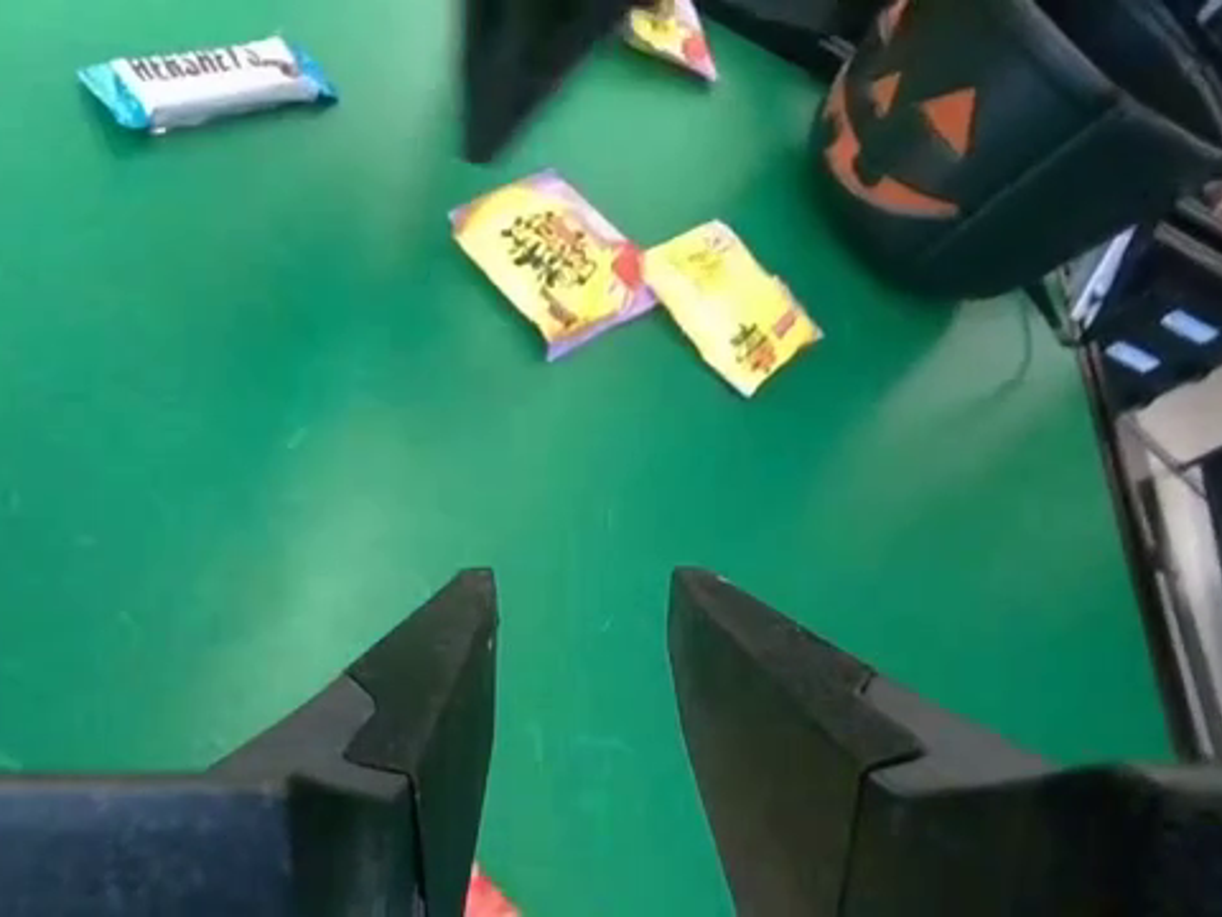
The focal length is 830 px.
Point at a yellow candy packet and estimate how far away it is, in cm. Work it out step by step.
Location: (742, 317)
Edges: (675, 238), (780, 366)
Size in pixels = √((780 - 675)² + (366 - 238)²) = 166 px
True size ≈ 7.6 cm
Depth = focal length × true size / size in pixels = 830 × 7.6 / 166 = 38.0 cm
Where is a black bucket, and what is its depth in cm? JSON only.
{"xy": [1029, 118], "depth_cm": 33.8}
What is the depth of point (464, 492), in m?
0.287
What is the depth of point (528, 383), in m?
0.318
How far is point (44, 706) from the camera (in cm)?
21.2
